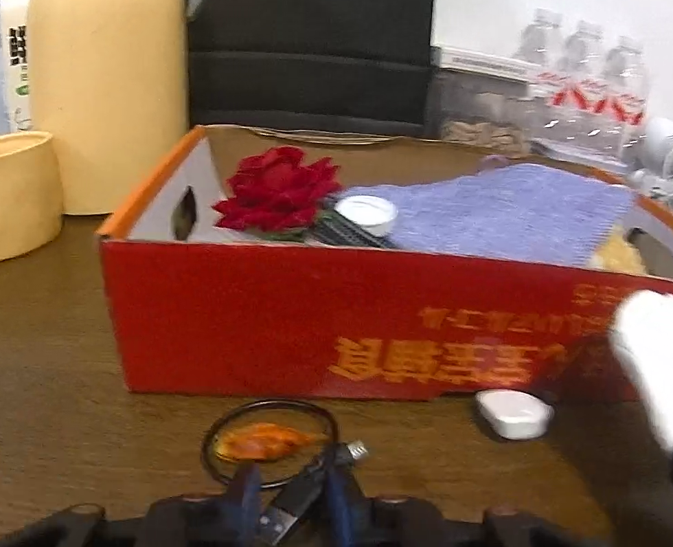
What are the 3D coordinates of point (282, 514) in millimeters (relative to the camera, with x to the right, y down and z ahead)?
(-16, 72, 142)

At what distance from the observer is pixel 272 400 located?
20.1cm

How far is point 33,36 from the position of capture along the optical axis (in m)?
0.33

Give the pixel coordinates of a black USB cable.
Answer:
(291, 505)

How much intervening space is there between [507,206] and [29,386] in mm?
242

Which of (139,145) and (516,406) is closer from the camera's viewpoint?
(516,406)

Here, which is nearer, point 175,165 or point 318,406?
point 318,406

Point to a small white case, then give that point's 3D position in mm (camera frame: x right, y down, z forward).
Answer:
(514, 414), at (73, 54, 192)

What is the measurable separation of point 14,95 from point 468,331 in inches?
18.56

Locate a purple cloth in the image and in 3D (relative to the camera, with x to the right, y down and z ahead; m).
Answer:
[505,214], at (0.082, -0.030, 0.240)

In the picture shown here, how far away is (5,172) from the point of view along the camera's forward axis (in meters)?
0.29

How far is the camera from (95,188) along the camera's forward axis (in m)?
0.37

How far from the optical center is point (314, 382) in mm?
203

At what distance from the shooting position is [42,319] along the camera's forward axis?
9.75 inches

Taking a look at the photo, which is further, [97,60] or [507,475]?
[97,60]

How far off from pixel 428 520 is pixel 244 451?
0.10 meters

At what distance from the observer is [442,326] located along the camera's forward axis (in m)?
0.19

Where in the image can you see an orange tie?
(261,441)

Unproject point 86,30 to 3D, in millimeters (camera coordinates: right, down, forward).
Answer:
(-181, -191, 324)

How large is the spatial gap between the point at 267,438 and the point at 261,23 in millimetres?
438

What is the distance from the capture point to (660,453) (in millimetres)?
192
